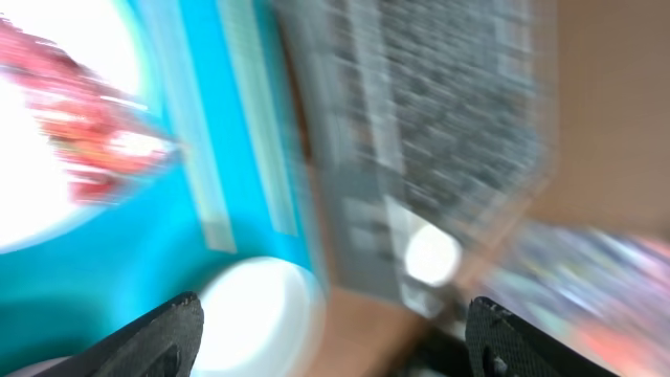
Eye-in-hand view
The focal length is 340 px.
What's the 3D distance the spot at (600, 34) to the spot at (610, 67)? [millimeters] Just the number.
71
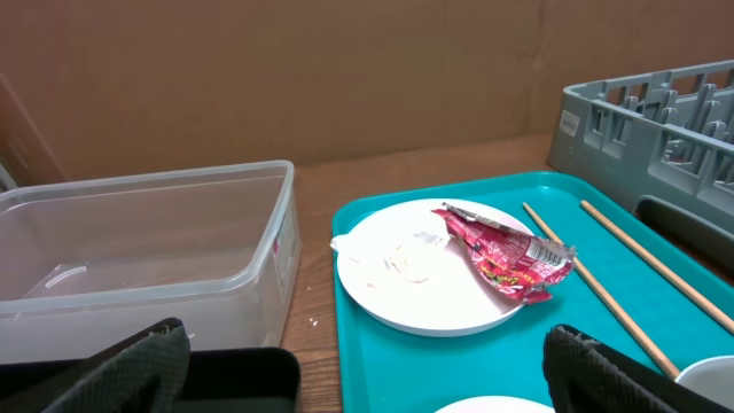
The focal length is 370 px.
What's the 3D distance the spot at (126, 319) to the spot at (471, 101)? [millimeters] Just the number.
527
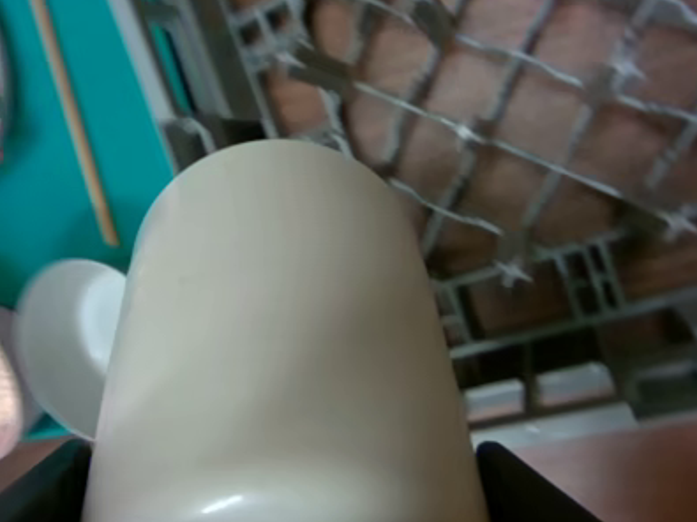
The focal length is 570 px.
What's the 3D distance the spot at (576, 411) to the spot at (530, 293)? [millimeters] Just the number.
94
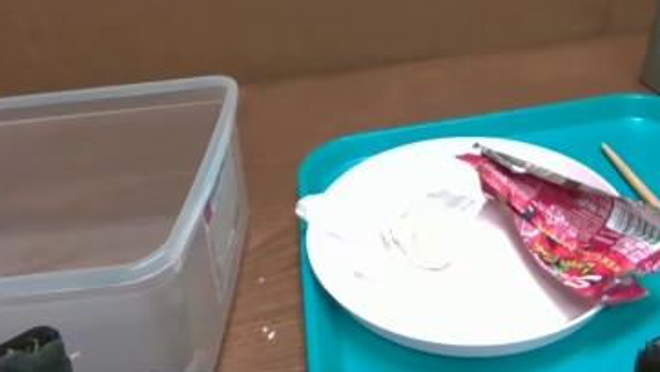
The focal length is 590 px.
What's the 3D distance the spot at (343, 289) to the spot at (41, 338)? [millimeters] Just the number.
248
